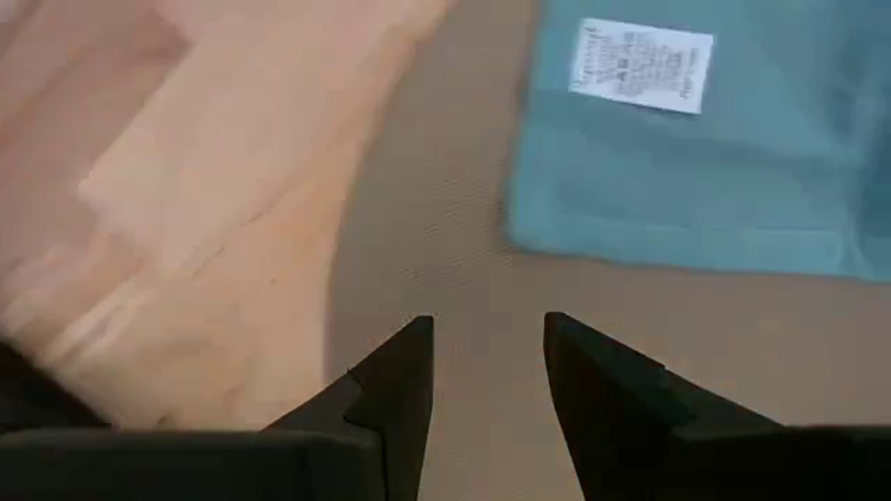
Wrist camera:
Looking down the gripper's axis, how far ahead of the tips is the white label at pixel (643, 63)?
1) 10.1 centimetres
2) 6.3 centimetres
2)

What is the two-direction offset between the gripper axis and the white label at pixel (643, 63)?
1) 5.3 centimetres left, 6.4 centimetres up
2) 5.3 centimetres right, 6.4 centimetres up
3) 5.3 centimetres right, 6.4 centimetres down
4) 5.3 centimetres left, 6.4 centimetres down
2)

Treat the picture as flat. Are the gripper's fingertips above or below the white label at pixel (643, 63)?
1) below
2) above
1)

